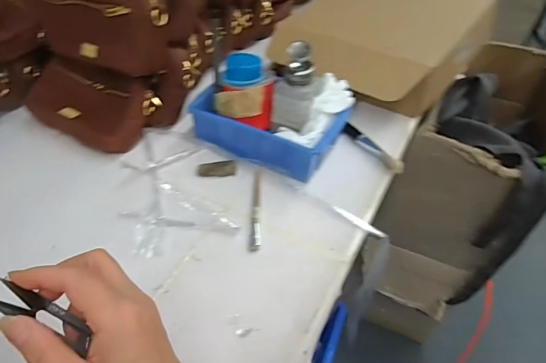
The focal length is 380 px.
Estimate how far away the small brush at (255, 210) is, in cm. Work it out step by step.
Edge pixels: (255, 170), (254, 252)
Real size across the view ≈ 10.3 cm
Size in pixels = sqrt((255 - 254)^2 + (252 - 170)^2) = 82 px
Depth = focal length * real size / size in pixels = 380 * 10.3 / 82 = 47.7 cm
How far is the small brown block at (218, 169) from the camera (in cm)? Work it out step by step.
Edge pixels: (196, 173), (236, 167)
Real size across the view ≈ 5.6 cm
Size in pixels = sqrt((236 - 196)^2 + (173 - 167)^2) = 40 px
Depth = focal length * real size / size in pixels = 380 * 5.6 / 40 = 53.2 cm
